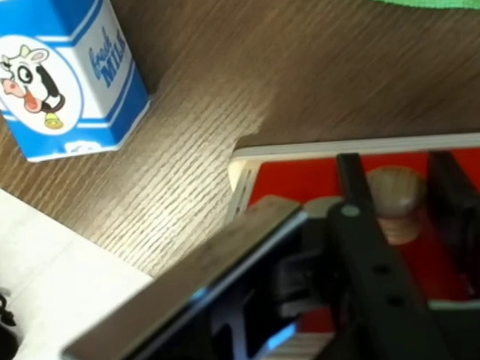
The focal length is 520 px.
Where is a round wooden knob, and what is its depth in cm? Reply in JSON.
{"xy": [394, 182], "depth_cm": 17.6}
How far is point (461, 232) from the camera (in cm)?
13.8
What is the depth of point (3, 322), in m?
1.466
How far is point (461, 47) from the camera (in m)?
0.203
